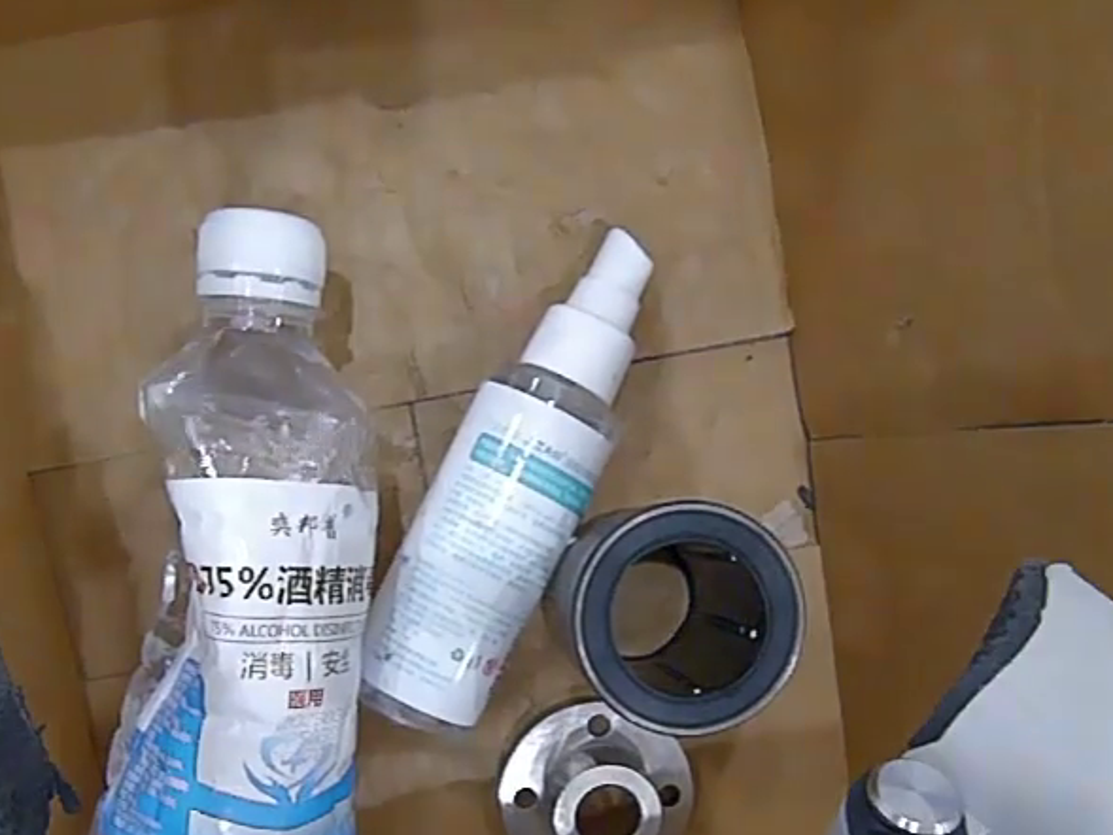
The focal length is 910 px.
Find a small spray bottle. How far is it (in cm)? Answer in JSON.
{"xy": [497, 512], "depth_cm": 23.4}
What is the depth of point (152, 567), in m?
0.267
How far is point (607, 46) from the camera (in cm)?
26.2
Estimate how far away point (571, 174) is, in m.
0.265
